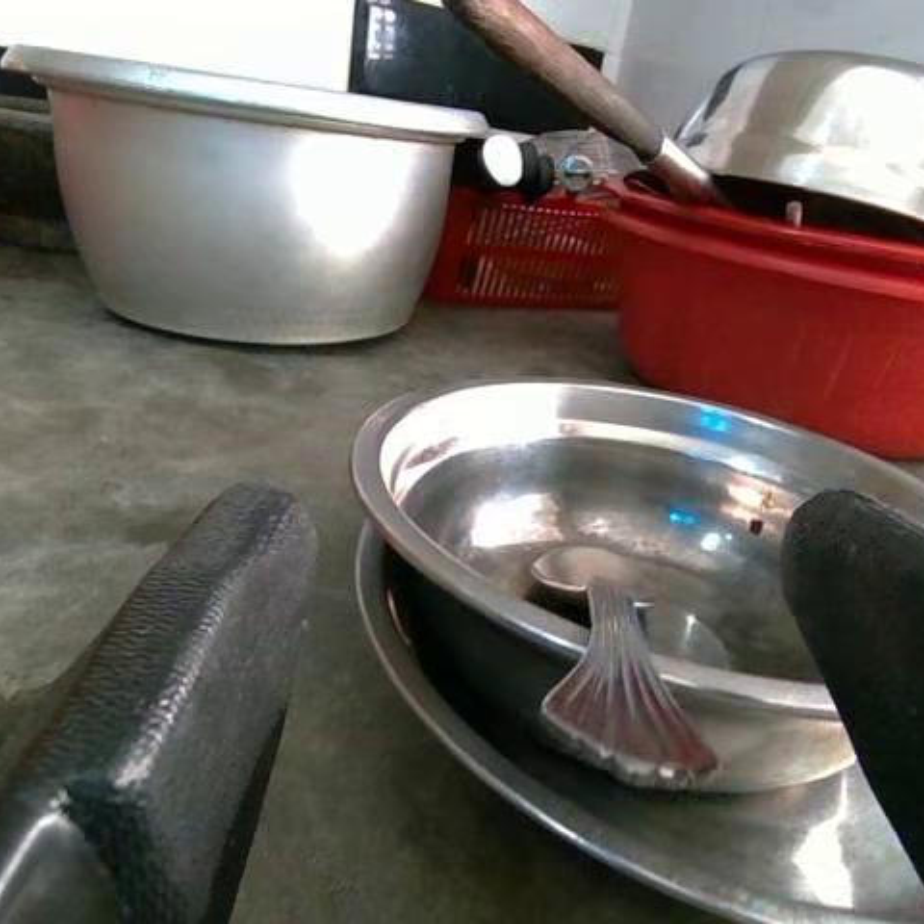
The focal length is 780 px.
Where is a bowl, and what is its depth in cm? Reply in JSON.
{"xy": [243, 210], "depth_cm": 35.5}
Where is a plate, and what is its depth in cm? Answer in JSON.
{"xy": [799, 855], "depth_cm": 14.6}
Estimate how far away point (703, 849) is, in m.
0.144
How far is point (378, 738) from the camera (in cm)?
17.1
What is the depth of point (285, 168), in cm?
34.8
